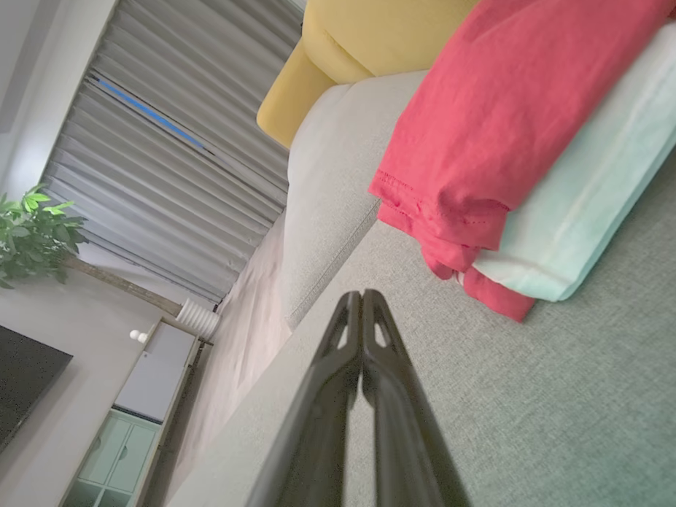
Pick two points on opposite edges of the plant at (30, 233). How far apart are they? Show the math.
Actual size ≈ 67.4 cm
Edge pixels: (26, 192), (35, 277)
Size in pixels = √((35 − 26)² + (277 − 192)²) = 85 px
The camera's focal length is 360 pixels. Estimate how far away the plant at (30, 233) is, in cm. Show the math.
Distance = focal length × actual size ÷ size in pixels = 360 × 67.4 ÷ 85 = 285.5 cm
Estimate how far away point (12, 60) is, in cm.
253.7
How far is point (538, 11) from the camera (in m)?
0.18
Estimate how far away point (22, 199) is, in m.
2.76
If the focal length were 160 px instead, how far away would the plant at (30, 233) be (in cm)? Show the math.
Distance = focal length × actual size ÷ size in pixels = 160 × 67.4 ÷ 85 = 126.9 cm
